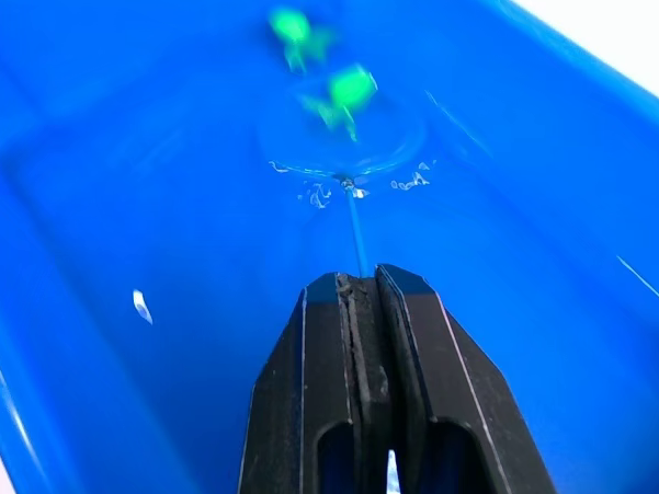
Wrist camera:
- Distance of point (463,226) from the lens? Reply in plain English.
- In this image, the depth of point (463,226) is roughly 16.6 cm.
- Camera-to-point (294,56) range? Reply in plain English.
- From the look of it, point (294,56) is 19.7 cm from the camera.
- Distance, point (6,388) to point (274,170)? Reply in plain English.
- distance from point (6,388) to point (274,170) is roughly 11.2 cm
